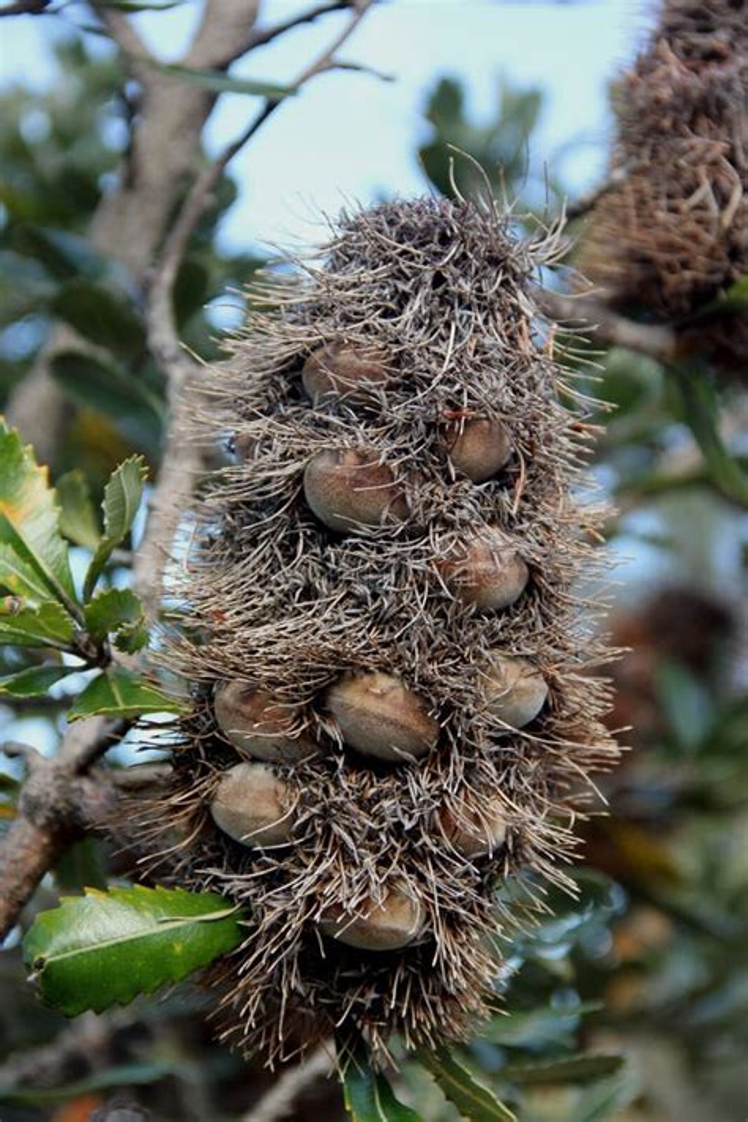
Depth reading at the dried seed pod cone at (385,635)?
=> 0.328 metres.
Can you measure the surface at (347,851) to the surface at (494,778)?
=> 0.027 metres.
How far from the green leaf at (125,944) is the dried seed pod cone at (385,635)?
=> 0.063 metres.
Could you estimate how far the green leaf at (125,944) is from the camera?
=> 0.316 metres.
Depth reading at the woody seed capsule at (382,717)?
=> 0.324 metres.
